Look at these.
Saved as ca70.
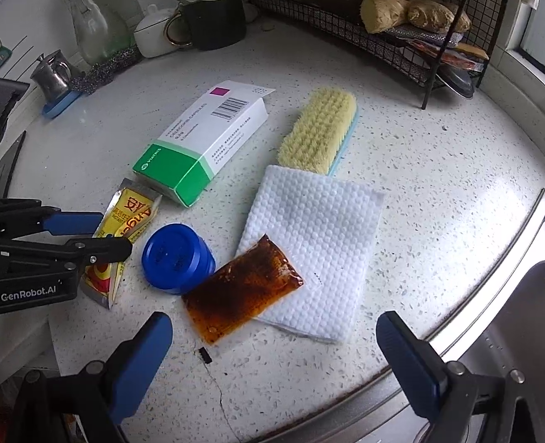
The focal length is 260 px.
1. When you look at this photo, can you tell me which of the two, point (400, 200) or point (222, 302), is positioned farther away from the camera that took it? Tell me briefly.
Point (400, 200) sits farther back.
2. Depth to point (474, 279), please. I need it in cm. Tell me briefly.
Its depth is about 13.7 centimeters.
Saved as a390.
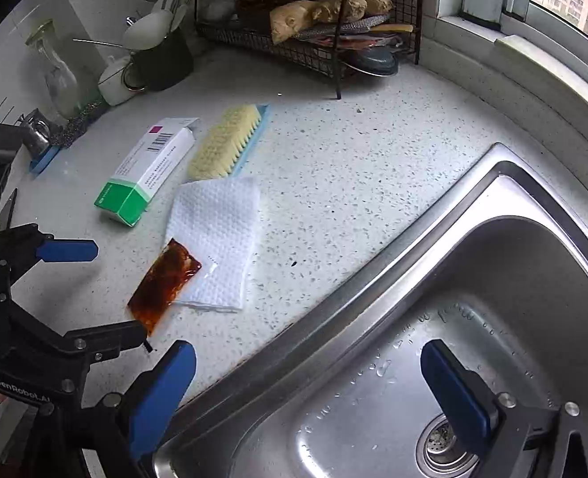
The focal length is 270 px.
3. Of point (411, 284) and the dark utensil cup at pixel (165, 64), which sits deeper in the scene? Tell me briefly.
The dark utensil cup at pixel (165, 64) is the more distant one.
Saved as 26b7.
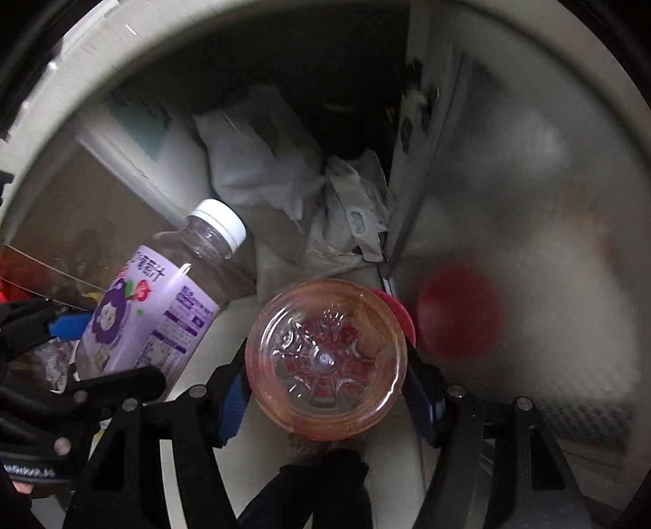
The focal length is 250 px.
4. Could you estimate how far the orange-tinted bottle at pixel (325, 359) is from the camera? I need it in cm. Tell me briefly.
8.9 centimeters, roughly.
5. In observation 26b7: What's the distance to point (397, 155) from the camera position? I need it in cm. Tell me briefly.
Roughly 34.9 centimeters.
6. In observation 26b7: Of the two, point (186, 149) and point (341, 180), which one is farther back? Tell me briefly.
That's point (341, 180).
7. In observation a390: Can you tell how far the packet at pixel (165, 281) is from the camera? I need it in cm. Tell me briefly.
Estimated at 18.9 centimeters.
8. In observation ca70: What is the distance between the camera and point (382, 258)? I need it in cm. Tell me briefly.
The camera is 15.6 centimeters from point (382, 258).
